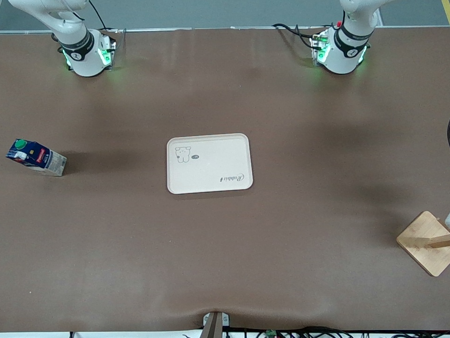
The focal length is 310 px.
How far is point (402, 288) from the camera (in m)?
0.978
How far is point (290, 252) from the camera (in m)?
1.020
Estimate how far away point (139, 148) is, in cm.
117.2
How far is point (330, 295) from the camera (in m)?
0.972
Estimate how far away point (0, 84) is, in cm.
127.8
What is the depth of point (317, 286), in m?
0.980
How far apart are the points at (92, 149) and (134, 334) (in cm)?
65.9
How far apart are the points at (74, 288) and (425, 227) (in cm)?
117.2
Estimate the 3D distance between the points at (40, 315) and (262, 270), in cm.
71.3
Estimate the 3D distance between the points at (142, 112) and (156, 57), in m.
0.272
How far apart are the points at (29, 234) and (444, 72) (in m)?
1.709
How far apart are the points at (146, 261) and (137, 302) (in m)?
0.124
